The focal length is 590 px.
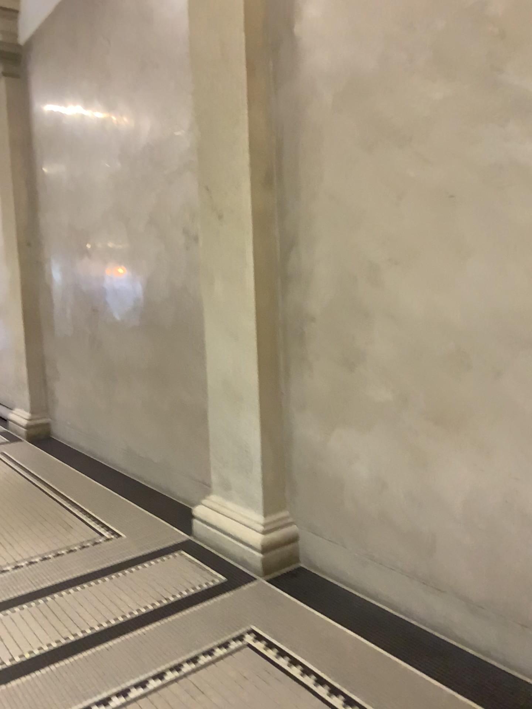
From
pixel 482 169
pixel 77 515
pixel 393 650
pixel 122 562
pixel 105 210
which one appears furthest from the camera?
pixel 105 210

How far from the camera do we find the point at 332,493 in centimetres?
311

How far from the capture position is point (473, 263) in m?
2.33

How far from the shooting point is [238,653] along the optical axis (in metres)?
2.54

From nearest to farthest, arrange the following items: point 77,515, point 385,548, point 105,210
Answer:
1. point 385,548
2. point 77,515
3. point 105,210

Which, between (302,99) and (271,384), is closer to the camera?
(302,99)

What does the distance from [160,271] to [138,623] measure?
2.43m

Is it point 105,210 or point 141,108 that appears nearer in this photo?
point 141,108

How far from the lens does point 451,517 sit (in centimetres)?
252

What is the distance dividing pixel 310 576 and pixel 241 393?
3.51 feet

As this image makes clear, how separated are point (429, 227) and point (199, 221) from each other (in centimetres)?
155

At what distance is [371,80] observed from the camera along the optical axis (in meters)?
2.64

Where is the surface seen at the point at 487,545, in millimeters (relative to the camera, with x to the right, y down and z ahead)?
(894, 783, 2395)

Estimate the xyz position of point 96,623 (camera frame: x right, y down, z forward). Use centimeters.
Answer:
(-81, 130, 283)

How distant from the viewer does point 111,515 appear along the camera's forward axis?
4.22 m

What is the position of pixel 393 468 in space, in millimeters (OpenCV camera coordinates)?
(590, 540, 2758)

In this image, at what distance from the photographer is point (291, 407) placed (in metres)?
3.33

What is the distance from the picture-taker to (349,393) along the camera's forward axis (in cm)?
294

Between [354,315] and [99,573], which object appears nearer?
[354,315]

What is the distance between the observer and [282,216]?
10.6 ft

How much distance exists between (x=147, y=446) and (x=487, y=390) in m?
3.17

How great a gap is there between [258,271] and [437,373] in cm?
115

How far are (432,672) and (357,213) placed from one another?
1996 mm
